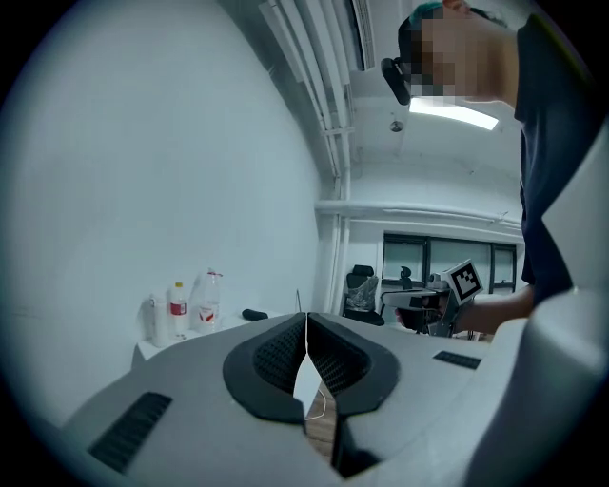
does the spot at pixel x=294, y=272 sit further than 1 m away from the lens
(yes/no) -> Yes
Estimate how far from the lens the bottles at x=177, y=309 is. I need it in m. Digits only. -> 0.41
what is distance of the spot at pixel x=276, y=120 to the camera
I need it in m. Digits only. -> 1.02
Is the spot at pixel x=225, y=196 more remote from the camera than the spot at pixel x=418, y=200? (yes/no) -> No
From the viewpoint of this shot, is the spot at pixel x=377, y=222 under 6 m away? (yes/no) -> Yes
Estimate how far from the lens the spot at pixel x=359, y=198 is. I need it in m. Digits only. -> 2.29
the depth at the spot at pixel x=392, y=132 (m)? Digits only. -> 1.79
